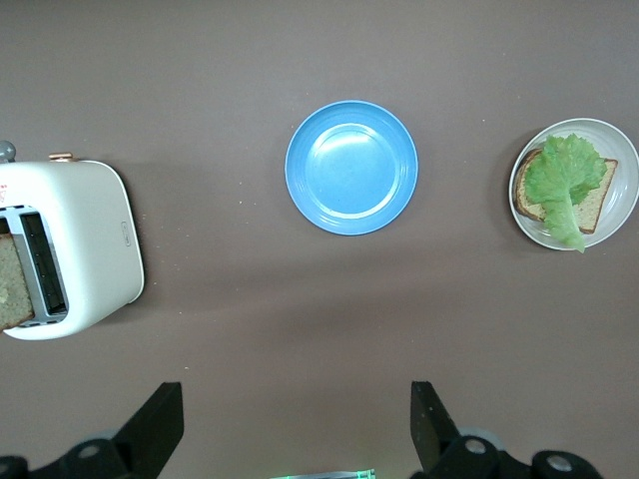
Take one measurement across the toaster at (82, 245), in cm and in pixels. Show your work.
Real span ≈ 15.9 cm
Edge pixels: (16, 248), (138, 243)
Span in pixels = sqrt((138 - 16)^2 + (248 - 243)^2) = 122 px
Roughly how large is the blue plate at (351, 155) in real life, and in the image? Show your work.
Real span ≈ 19.9 cm
Edge pixels: (304, 215), (398, 120)
Span in pixels = sqrt((398 - 304)^2 + (215 - 120)^2) = 134 px
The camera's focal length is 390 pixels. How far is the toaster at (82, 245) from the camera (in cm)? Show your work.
Depth = focal length * real span / span in pixels = 390 * 15.9 / 122 = 50.8 cm
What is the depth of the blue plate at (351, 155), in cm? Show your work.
Depth = focal length * real span / span in pixels = 390 * 19.9 / 134 = 57.9 cm
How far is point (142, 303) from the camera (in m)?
0.646
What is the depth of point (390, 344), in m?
0.654
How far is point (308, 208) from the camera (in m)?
0.599
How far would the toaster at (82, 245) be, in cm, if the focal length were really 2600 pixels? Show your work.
Depth = focal length * real span / span in pixels = 2600 * 15.9 / 122 = 338.9 cm
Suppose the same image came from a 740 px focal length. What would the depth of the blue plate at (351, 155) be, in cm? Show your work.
Depth = focal length * real span / span in pixels = 740 * 19.9 / 134 = 109.9 cm
